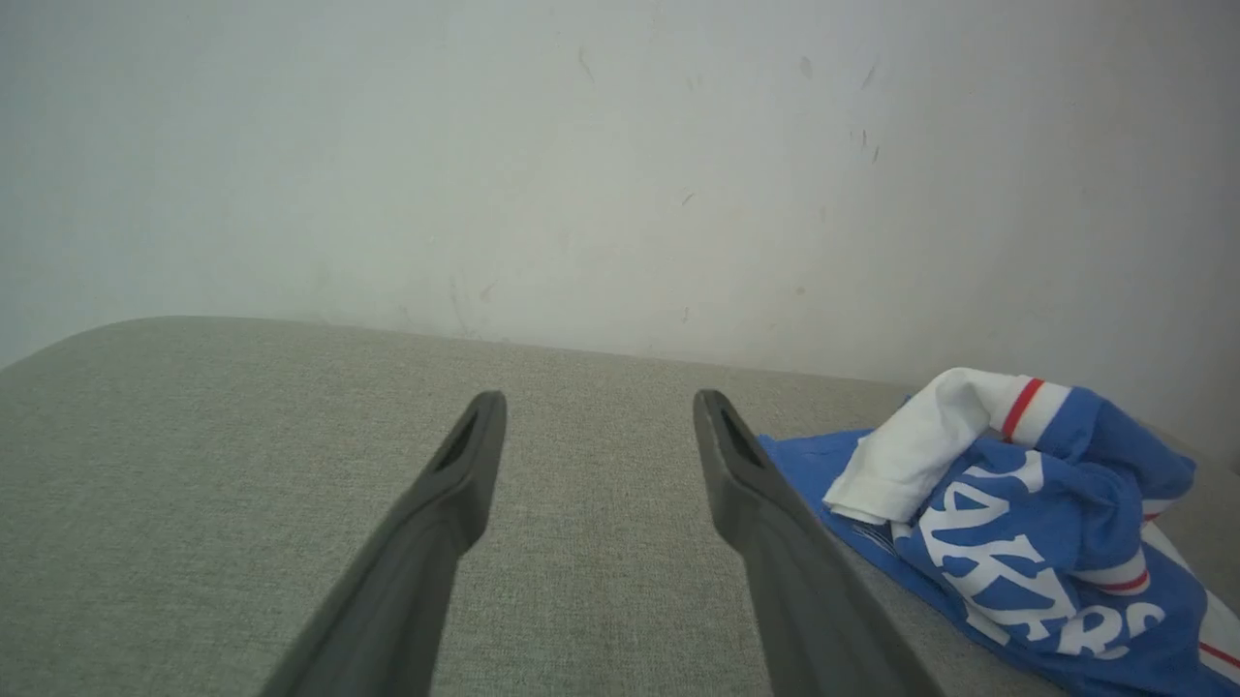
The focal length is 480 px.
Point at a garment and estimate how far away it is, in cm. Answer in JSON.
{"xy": [1009, 529], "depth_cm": 19.2}
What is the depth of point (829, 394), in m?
0.413
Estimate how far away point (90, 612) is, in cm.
17.0
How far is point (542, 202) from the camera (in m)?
0.490
